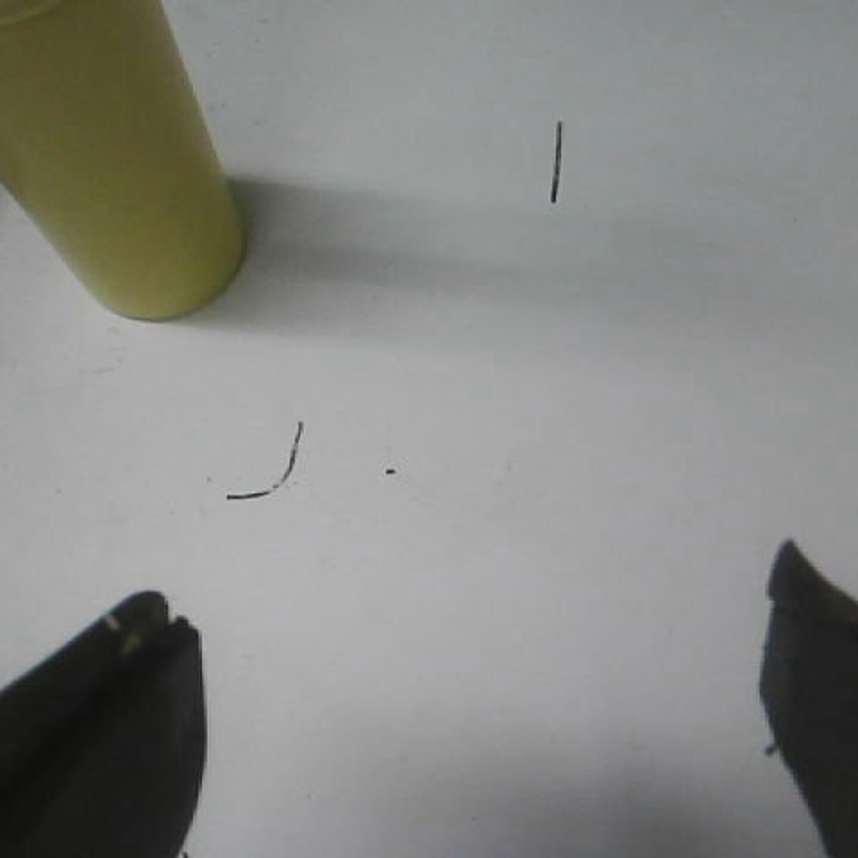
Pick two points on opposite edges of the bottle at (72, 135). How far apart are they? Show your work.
Real size: about 6.3 cm
Edge pixels: (5, 186), (180, 55)
Apparent size = sqrt((180 - 5)^2 + (186 - 55)^2) = 219 px
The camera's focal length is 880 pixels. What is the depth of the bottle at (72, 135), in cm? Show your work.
Depth = focal length * real size / apparent size = 880 * 6.3 / 219 = 25.3 cm
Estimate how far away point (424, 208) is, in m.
0.350
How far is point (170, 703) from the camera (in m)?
0.106
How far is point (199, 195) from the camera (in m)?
0.286
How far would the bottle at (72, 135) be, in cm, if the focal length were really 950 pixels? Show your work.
Depth = focal length * real size / apparent size = 950 * 6.3 / 219 = 27.3 cm
